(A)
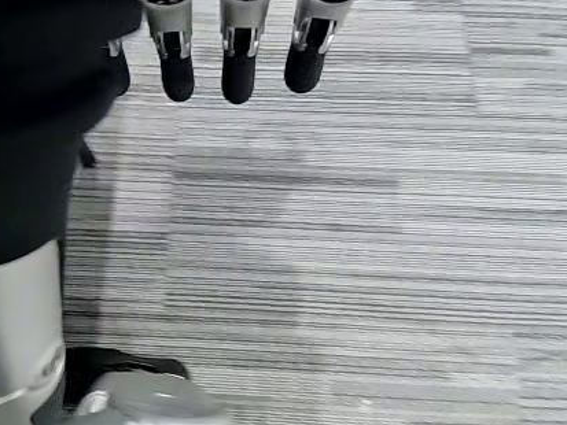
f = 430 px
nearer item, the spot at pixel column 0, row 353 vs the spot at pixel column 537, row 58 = the spot at pixel column 0, row 353
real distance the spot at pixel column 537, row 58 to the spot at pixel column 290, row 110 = 390 mm
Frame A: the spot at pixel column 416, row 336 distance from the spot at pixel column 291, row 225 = 208 mm
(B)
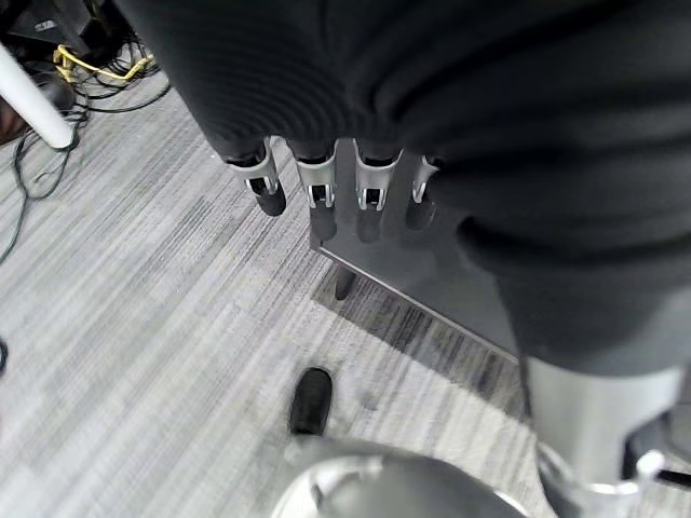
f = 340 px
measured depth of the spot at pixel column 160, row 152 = 738 mm
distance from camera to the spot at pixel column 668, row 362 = 71 mm
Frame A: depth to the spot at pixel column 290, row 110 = 654 mm
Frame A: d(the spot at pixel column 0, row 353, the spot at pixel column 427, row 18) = 787 mm
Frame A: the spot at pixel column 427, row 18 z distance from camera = 729 mm
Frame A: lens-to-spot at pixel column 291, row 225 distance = 611 mm
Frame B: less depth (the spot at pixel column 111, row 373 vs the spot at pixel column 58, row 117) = the spot at pixel column 111, row 373
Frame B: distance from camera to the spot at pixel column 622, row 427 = 85 mm
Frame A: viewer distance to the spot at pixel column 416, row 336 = 602 mm
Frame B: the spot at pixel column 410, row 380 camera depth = 617 mm
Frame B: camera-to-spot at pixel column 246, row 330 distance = 621 mm
